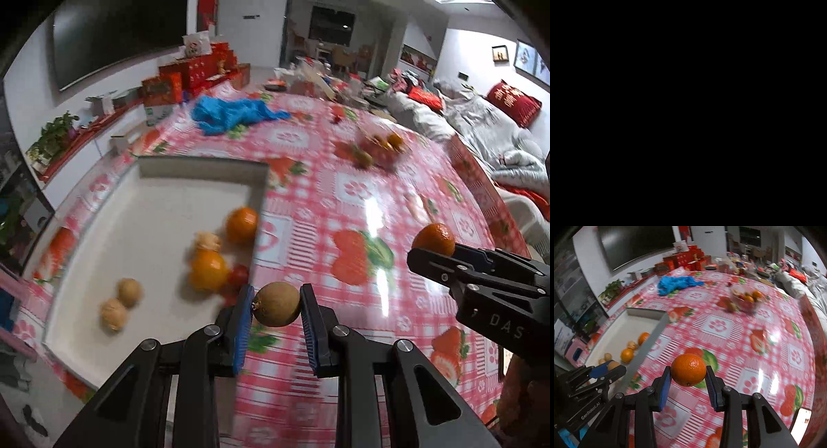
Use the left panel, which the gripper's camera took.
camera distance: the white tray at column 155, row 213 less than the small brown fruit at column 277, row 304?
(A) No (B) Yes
A
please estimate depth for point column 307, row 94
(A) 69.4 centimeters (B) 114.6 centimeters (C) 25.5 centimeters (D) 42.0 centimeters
A
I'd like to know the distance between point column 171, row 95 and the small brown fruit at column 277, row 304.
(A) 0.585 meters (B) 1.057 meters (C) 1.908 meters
C
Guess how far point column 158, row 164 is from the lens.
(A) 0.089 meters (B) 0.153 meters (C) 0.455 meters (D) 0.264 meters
D
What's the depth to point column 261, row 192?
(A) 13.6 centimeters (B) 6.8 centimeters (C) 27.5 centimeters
C
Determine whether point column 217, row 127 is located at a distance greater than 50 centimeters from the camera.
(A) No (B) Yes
A
